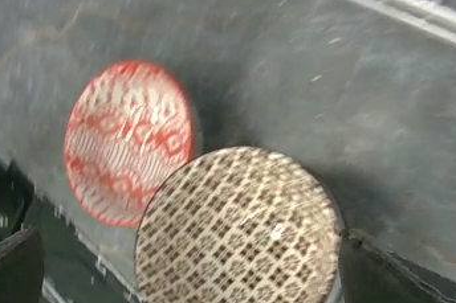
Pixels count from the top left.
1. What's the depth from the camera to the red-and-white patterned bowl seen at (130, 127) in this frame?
Approx. 0.418 m
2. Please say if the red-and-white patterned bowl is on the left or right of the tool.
Left
